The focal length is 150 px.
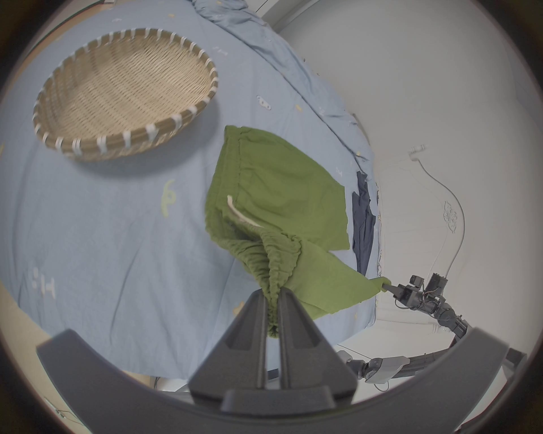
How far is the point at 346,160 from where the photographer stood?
67.5 cm

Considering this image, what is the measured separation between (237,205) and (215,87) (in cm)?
18.5

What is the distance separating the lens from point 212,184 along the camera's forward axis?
215 millimetres

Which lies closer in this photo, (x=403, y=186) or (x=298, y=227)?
(x=298, y=227)

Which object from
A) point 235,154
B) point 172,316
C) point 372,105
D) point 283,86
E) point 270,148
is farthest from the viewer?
point 372,105

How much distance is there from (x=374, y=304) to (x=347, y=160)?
90.7cm

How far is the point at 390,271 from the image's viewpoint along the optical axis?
790mm

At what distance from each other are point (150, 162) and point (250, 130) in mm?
194

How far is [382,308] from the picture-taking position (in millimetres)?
717

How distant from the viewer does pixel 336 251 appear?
45.8 centimetres

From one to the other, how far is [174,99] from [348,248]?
66.3 cm

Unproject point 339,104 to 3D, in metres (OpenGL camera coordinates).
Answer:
(0.389, 0.636, -0.655)

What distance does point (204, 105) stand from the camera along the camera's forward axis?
151mm

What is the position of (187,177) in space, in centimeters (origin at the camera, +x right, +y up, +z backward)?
(-12.7, 6.0, -20.0)

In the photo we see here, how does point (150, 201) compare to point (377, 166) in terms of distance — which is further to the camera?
point (377, 166)

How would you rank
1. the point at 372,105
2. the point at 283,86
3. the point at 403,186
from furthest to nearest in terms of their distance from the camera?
the point at 372,105 > the point at 403,186 > the point at 283,86

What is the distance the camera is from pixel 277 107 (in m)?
0.369

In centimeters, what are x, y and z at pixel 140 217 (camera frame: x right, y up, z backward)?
(-17.1, -0.1, -15.2)

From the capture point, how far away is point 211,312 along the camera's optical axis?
19.1 cm

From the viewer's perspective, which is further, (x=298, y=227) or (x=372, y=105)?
(x=372, y=105)

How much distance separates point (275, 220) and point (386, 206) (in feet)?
3.881

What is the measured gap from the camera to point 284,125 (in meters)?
0.379

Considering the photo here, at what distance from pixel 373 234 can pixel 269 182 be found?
2.718 ft
